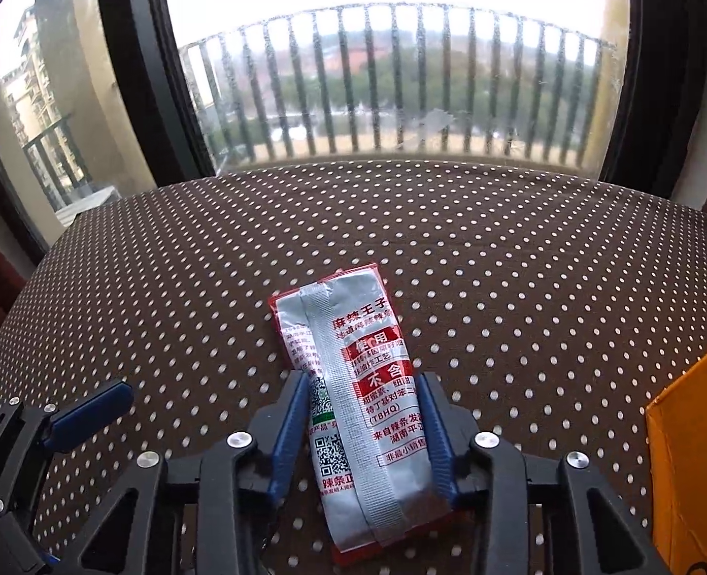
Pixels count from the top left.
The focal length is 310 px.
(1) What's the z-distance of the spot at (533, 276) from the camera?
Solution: Approx. 177 millimeters
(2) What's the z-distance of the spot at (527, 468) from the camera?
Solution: Approx. 68 millimeters
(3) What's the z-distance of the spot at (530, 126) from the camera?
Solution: Approx. 402 millimeters
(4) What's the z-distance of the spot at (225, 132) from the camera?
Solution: Approx. 450 millimeters
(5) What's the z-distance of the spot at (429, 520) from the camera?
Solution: Approx. 91 millimeters
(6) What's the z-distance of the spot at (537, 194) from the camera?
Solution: Approx. 241 millimeters
